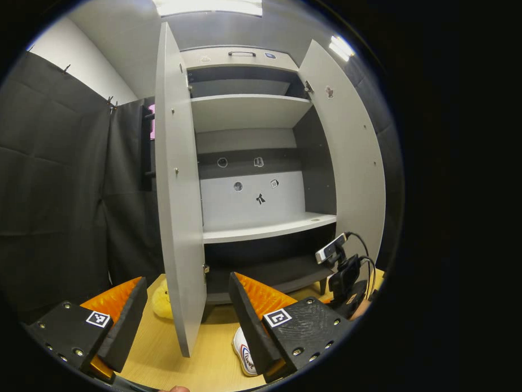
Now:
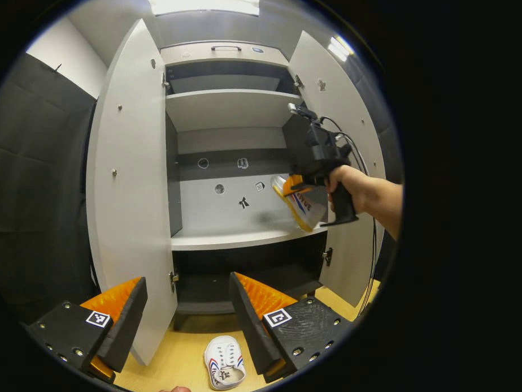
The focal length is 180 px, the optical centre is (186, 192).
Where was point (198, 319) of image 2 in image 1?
[223, 309]
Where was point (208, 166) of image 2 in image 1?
[227, 165]
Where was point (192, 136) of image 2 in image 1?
[209, 137]
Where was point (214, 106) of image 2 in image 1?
[233, 109]
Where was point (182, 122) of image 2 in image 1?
[201, 123]
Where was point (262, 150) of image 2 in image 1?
[275, 149]
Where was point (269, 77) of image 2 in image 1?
[280, 82]
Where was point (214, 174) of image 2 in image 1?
[232, 172]
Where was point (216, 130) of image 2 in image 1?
[232, 131]
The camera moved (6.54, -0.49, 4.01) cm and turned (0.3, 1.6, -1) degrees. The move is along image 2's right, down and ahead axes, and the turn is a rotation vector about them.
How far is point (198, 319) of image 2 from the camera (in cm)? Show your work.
Match in image 1: (223, 309)
Lens distortion: too large to triangulate
Depth ≈ 40.9 cm
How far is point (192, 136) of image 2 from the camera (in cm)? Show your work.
Match in image 1: (209, 137)
Lens distortion: too large to triangulate
Depth ≈ 71.8 cm
